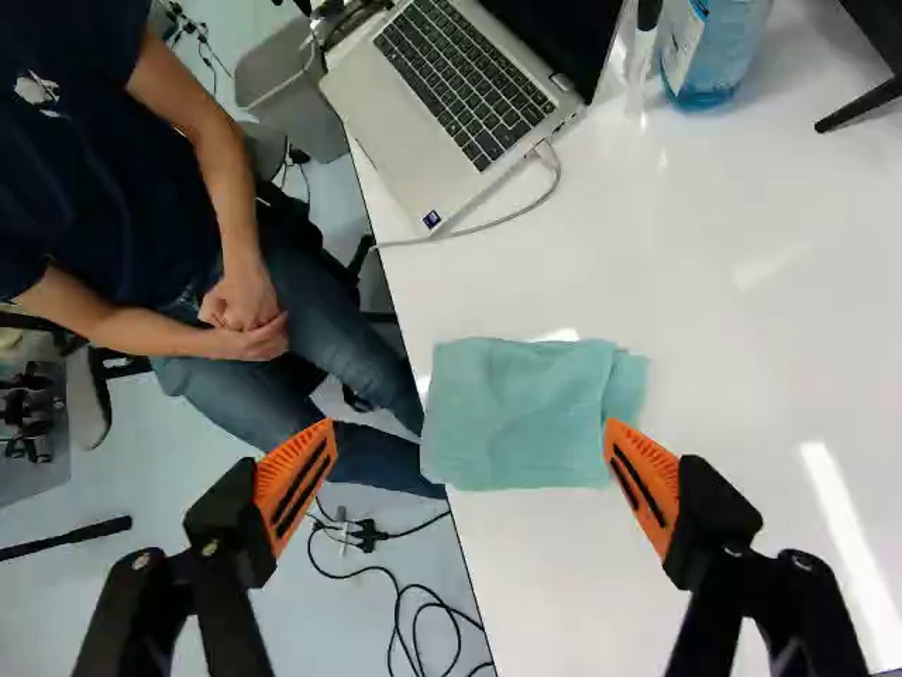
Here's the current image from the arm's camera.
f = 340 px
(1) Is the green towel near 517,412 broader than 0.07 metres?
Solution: yes
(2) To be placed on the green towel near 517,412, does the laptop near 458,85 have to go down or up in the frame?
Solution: down
